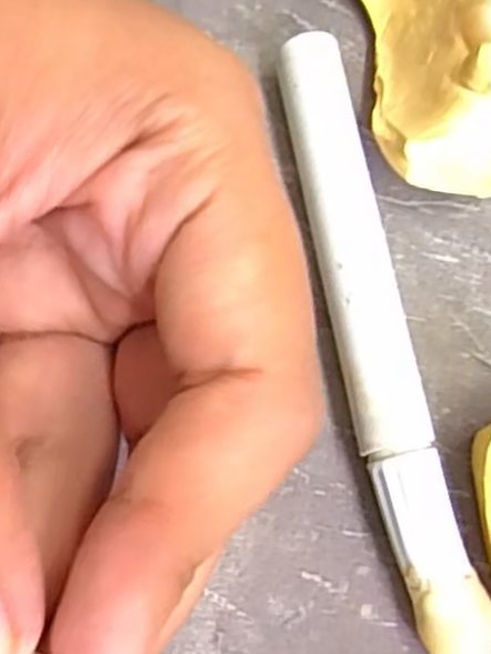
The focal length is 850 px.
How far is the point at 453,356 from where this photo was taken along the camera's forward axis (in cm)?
14.7

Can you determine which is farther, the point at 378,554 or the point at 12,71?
the point at 378,554

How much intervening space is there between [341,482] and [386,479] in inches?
0.48

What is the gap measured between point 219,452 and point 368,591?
0.196 ft

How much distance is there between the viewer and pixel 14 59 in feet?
0.318

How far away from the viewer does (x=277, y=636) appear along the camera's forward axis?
13.6 centimetres

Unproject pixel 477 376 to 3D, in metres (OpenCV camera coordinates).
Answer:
(0.040, 0.009, 0.147)

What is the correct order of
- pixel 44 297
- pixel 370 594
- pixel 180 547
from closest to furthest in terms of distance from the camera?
pixel 180 547
pixel 44 297
pixel 370 594

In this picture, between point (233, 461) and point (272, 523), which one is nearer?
point (233, 461)

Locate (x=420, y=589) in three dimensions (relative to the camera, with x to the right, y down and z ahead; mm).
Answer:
(27, 40, 129)

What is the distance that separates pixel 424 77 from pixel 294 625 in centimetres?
9.3

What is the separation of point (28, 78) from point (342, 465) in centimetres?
8.0

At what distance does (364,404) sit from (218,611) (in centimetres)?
4.1

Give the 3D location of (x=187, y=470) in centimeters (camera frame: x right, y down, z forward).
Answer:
(-0.6, 1.5, 9.1)

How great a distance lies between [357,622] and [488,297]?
0.060m

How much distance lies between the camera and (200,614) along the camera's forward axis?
13.6cm

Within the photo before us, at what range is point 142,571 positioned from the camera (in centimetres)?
8.6

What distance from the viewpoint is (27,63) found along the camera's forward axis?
98 millimetres

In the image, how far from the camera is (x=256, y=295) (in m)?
0.097

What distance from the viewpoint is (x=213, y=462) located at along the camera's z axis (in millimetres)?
91

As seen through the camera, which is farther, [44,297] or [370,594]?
[370,594]

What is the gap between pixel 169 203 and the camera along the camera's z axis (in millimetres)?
102

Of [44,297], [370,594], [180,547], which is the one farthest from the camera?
[370,594]
